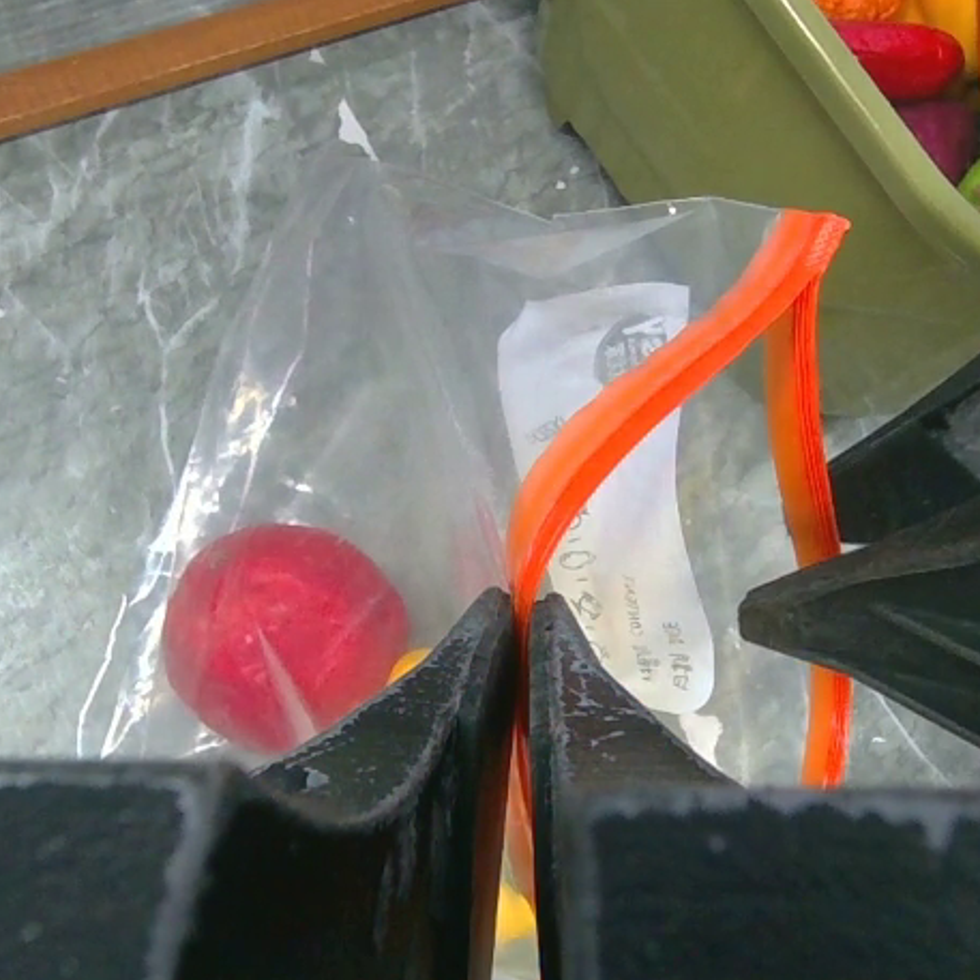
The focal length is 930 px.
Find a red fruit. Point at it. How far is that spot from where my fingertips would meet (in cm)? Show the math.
Where the fingertips would meet: at (521, 608), depth ≈ 14.9 cm
Red fruit: at (286, 620), depth ≈ 28.3 cm
Forward = object depth − fingertip depth = 28.3 − 14.9 = 13.4 cm
Right of the fingertips ≈ -7.8 cm
Down from the fingertips ≈ 2.0 cm
Straight-line distance = √(forward² + right² + down²) = √(13.4² + (-7.8)² + 2.0²) = 15.6 cm
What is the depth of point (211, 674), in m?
0.290
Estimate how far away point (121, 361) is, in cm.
34.5
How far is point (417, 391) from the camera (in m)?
0.366
